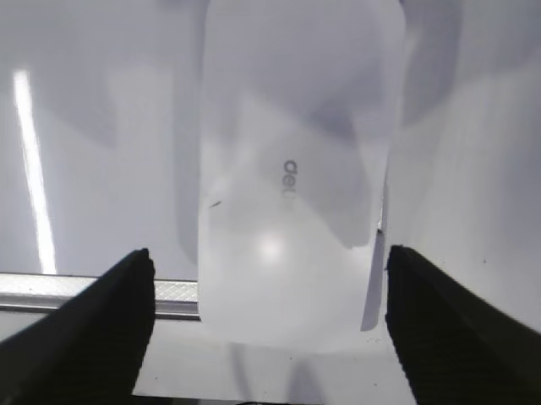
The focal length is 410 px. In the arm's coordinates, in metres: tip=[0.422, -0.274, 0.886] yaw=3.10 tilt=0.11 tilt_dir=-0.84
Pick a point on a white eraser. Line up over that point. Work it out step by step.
White eraser: at (297, 168)
Spot straight below the gripper: (272, 237)
Offset right in the image ≈ 0.008 m
Offset up in the image ≈ 0.024 m
Image right, in the arm's axes = (cos(yaw), sin(yaw)) = (cos(3.10), sin(3.10)) = (-0.999, 0.042)
Image up, in the arm's axes = (-sin(yaw), cos(yaw)) = (-0.042, -0.999)
Move = offset right × image right + offset up × image up = 0.008 × (-0.999, 0.042) + 0.024 × (-0.042, -0.999) = (-0.009, -0.024) m
Target = tip + move = (0.422, -0.274) + (-0.009, -0.024) = (0.413, -0.298) m
Length of the move = √((-0.009)² + (-0.024)²) = 0.026 m
Lined up before the move (within 0.02 m)? 0.026 ≥ 0.02, so no
